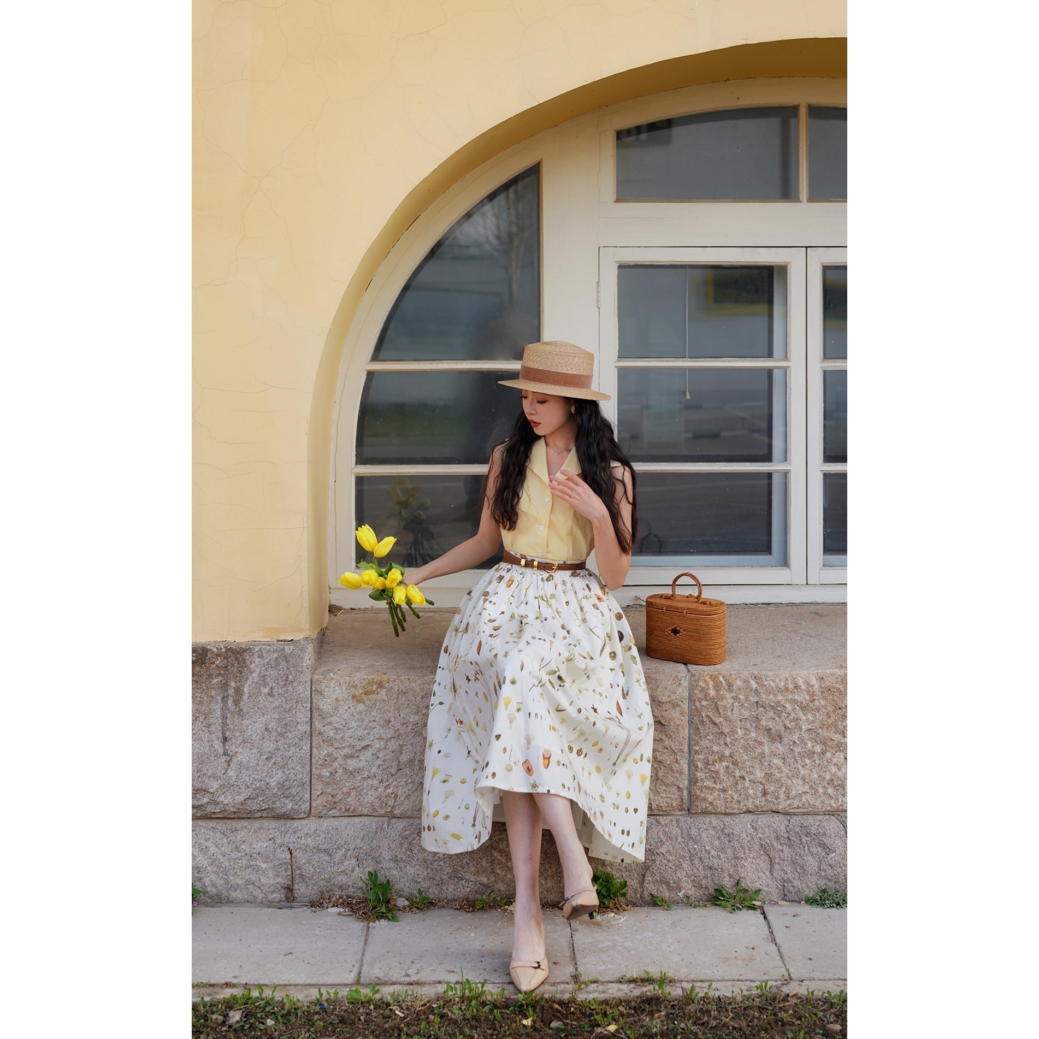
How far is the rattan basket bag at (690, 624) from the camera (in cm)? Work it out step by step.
Opposite edges: (686, 571), (686, 664)
Physical size ≈ 29.1 cm
Size in the image = 664 − 571 = 93 px
Focal length ≈ 970 px
Depth = focal length × physical size ÷ size in the image = 970 × 29.1 ÷ 93 = 303.5 cm
